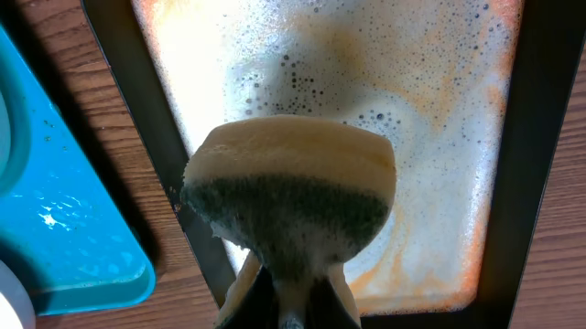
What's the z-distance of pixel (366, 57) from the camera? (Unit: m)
That's 0.147 m.
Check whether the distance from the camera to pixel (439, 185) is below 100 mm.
no
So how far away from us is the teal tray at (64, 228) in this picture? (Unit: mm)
Around 227 mm.
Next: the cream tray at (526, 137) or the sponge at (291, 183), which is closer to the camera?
The sponge sits closer.
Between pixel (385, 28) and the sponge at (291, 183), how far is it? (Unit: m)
Estimated: 0.107 m.
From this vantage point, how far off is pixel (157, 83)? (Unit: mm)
That's 153 mm.
